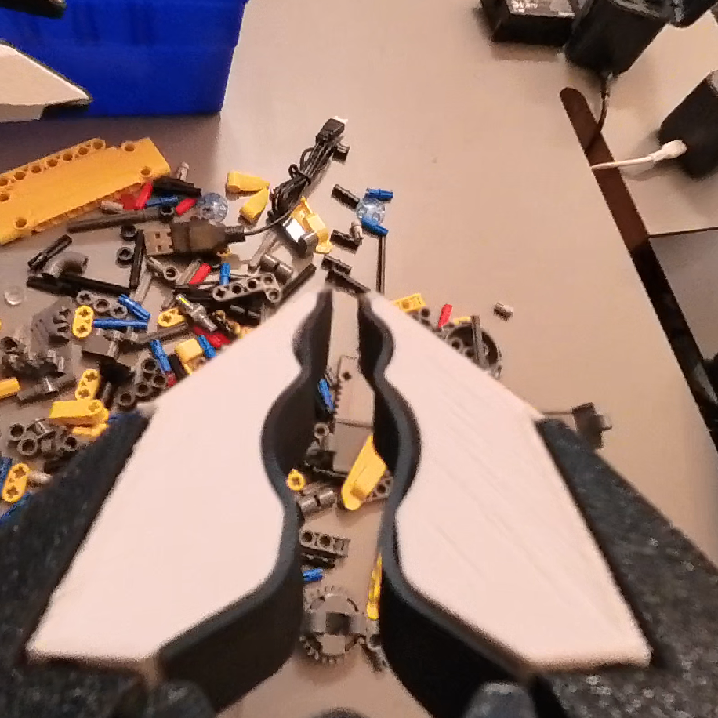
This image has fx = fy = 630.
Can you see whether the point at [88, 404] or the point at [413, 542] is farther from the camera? The point at [88, 404]
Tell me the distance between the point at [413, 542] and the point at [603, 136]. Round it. 42 centimetres
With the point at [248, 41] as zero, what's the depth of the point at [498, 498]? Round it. -29 centimetres
